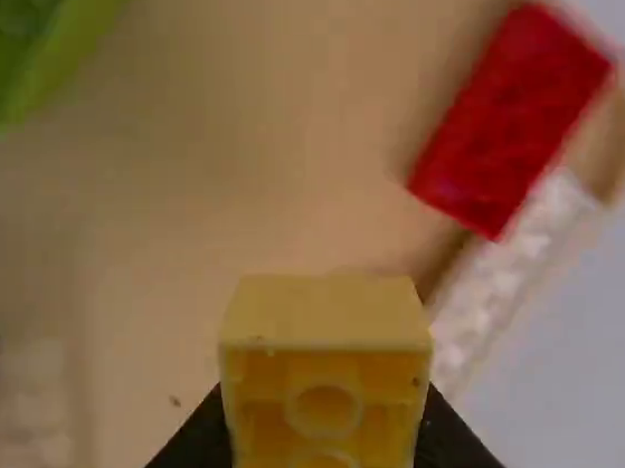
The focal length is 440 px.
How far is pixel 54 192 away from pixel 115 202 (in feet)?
0.057

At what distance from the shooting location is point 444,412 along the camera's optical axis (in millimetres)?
72

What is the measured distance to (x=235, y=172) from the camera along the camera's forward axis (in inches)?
5.20

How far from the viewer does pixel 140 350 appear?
0.153m

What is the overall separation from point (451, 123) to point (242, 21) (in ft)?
0.211

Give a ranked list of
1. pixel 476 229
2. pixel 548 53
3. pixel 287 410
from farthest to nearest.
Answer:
1. pixel 476 229
2. pixel 548 53
3. pixel 287 410

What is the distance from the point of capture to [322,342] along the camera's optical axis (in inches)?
2.48

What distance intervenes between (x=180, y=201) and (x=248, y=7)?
2.30 inches

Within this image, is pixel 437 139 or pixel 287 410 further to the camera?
pixel 437 139

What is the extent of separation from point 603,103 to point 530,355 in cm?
10.1

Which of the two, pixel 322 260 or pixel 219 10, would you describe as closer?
pixel 219 10

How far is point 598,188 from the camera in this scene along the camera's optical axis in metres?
0.146

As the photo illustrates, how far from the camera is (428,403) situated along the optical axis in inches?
2.96

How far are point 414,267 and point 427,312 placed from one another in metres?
0.016

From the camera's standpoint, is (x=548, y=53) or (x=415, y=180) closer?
(x=548, y=53)

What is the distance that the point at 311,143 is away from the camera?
0.131 m

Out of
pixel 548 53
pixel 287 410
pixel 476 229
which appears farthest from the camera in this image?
pixel 476 229

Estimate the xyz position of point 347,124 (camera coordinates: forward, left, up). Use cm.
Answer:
(13.0, -1.0, 3.3)

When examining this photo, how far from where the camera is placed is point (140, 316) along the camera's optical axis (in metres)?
0.147

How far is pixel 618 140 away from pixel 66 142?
0.172m

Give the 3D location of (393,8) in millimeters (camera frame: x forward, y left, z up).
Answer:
(119, -22, 62)

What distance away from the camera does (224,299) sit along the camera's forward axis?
0.148m

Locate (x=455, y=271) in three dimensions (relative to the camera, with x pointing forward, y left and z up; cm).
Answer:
(14.6, -4.8, -1.3)
